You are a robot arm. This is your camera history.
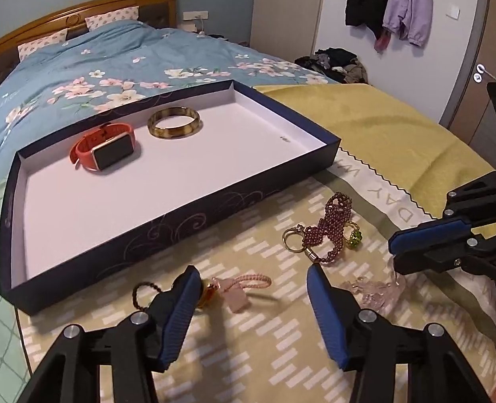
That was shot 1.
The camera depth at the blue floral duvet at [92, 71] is 66.8 cm.
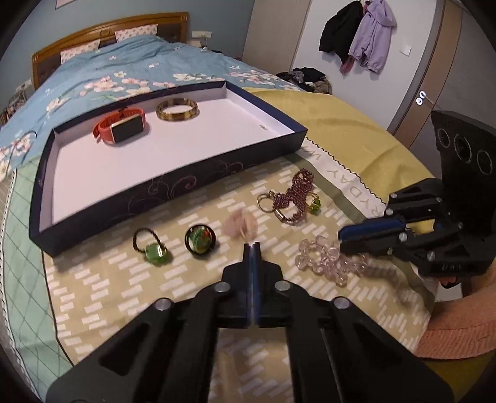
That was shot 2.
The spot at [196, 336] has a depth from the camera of 5.1 cm.
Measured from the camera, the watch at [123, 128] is 17.4 cm away.
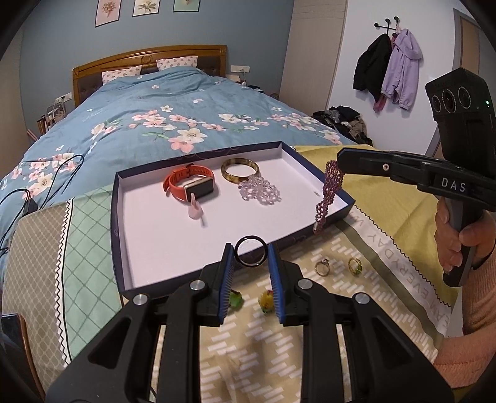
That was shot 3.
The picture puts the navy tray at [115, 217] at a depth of 17.8 cm.
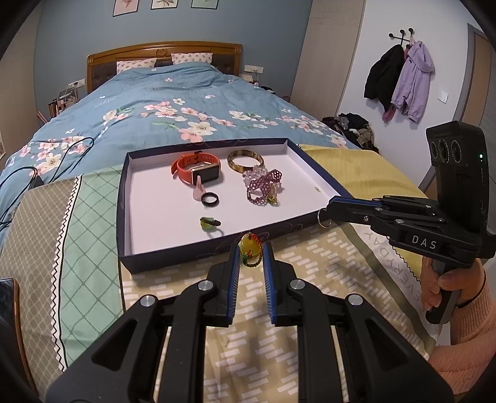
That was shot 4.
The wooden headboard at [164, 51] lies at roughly 141.5 cm from the camera.
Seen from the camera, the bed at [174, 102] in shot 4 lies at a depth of 73.8 cm.
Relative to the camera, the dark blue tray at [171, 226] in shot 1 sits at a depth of 14.5 cm.
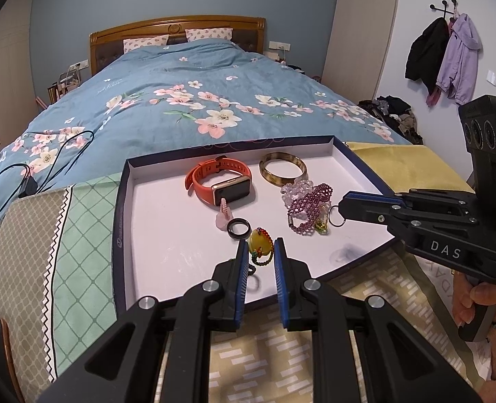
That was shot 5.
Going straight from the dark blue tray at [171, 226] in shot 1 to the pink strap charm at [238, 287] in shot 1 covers 5.5 cm.
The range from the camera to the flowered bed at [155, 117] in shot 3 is 61.1 cm.
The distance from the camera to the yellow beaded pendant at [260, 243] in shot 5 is 12.6 cm.
